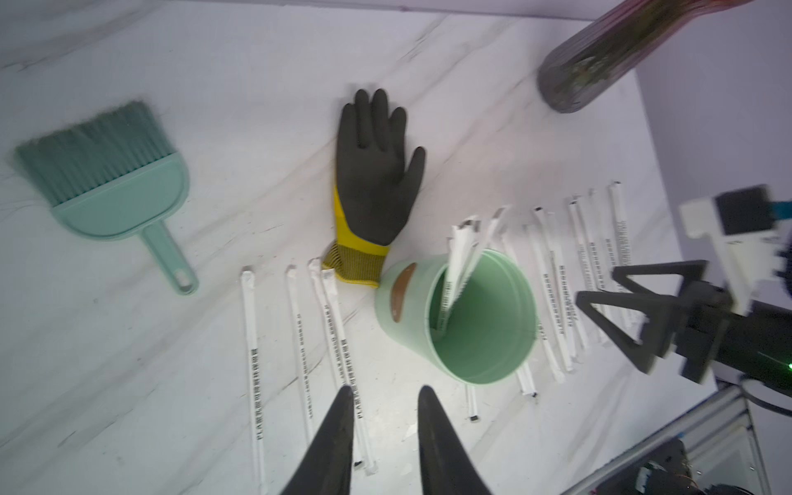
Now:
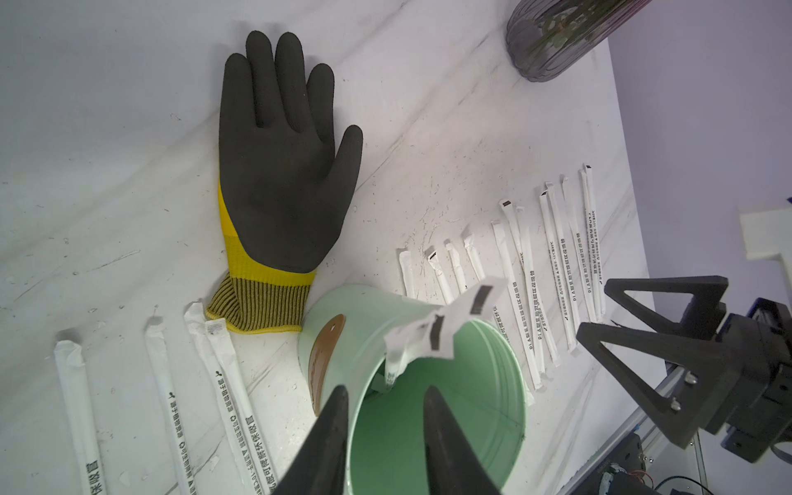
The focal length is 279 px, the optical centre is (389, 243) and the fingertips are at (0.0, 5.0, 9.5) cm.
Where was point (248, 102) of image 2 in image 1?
[354, 132]
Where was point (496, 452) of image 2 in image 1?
[515, 354]
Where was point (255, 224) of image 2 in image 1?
[354, 210]
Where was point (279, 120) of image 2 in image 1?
[372, 144]
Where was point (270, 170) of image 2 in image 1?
[365, 176]
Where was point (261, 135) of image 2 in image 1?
[361, 153]
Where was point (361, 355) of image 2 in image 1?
[423, 280]
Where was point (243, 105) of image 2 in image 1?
[351, 134]
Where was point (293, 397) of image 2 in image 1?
[370, 334]
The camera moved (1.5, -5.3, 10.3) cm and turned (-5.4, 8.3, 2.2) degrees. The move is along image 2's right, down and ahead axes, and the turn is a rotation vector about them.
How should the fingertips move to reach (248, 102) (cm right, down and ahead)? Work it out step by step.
Match in image 1: (354, 132)
Lens distortion: small
Without the rotation = (354, 132) rotated by (5.4, -8.3, -2.2) degrees = (304, 98)
Disparity in x = 304 - 248 = 56 px
Pixels from centre = 304 - 389 = -85 px
Depth = (focal length × move right - pixels from centre × move ahead) / disparity = (279 × 1.5 - (-85) × 10.3) / 56 = (418.5 - (-875.5)) / 56 = 1294 / 56 = 23.1 cm
Right of the camera ≈ -11.7 cm
Down from the camera ≈ -10.9 cm
From the fingertips = (right, down, depth) - fingertips = (-11.7, -10.9, 23.1) - (0.0, 5.0, 9.5) = (-11.7, -15.9, 13.6) cm
If I closed now, would that point be between the fingertips? no
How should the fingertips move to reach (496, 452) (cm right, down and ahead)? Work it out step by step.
Match in image 1: (515, 354)
Lens distortion: small
Without the rotation = (515, 354) rotated by (5.4, -8.3, -2.2) degrees = (469, 316)
Disparity in y = 316 - 452 = -136 px
Pixels from centre = 316 - 243 = 73 px
Depth = (focal length × move down - pixels from centre × move ahead) / disparity = (279 × (-5.3) - 73 × 10.3) / (-136) = (-1478.7 - 751.9) / (-136) = -2230.6 / (-136) = 16.4 cm
Right of the camera ≈ 6.3 cm
Down from the camera ≈ 11.5 cm
From the fingertips = (right, down, depth) - fingertips = (6.3, 11.5, 16.4) - (0.0, 5.0, 9.5) = (6.3, 6.5, 6.9) cm
If I closed now, would that point be between the fingertips? no
